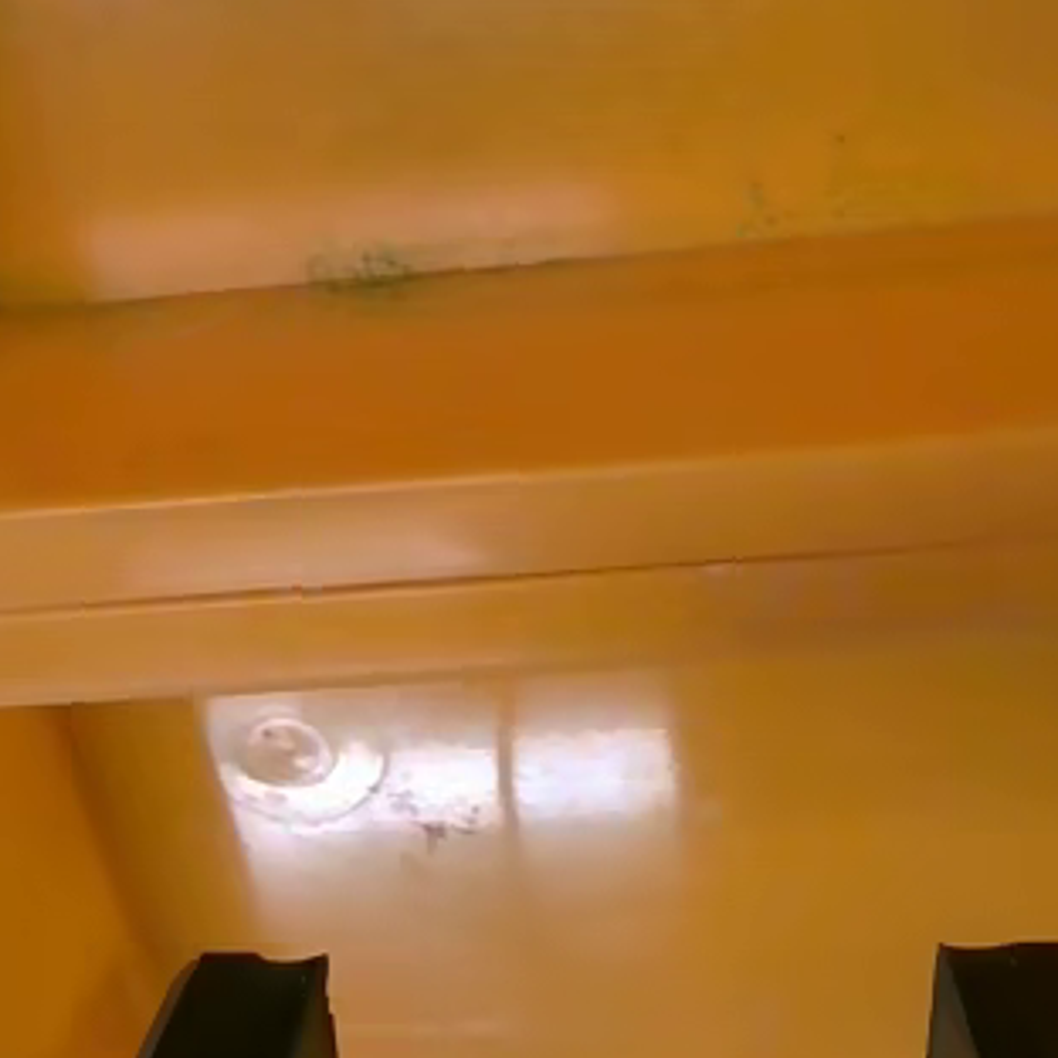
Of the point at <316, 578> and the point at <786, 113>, the point at <786, 113> is lower.
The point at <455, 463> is 2.4 in above the shelf.
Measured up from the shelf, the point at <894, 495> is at 2.6 in.
